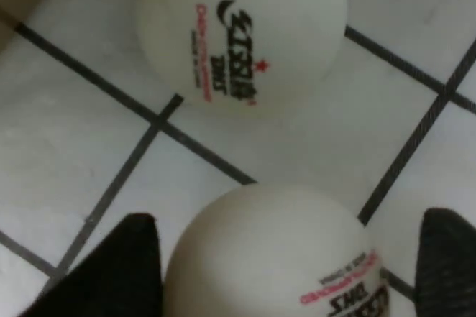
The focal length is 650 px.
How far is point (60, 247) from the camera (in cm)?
13.9
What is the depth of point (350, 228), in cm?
10.6
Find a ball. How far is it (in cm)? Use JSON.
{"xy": [275, 277], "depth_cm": 9.6}
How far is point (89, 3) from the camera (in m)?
0.144
